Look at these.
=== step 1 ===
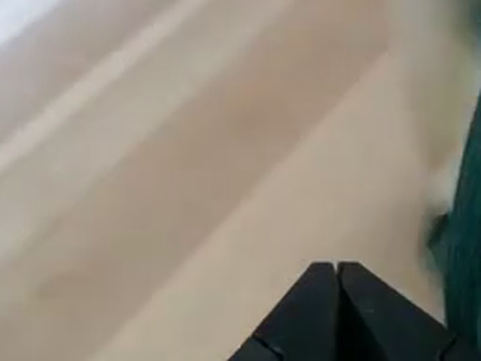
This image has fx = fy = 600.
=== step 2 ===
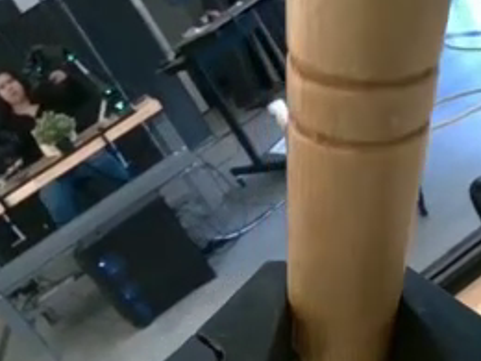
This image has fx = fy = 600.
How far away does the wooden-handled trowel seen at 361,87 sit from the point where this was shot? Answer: 6.2 cm
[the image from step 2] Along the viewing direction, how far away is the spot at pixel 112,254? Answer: 282.5 cm
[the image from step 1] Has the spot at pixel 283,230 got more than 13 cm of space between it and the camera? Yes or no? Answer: yes
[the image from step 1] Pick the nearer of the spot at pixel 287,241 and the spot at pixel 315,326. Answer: the spot at pixel 315,326
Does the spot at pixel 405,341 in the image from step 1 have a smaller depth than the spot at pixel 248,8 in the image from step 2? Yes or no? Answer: yes
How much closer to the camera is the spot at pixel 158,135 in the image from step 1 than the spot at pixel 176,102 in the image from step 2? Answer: 368.6 cm
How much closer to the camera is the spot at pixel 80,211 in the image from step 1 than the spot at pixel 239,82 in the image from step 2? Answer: 350.0 cm
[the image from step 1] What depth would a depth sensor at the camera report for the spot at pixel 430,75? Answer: 21.8 cm
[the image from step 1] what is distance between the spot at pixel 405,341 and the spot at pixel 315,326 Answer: 1.2 cm
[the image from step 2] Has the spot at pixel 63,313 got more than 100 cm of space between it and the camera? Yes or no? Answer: yes
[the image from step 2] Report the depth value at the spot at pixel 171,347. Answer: 253.5 cm
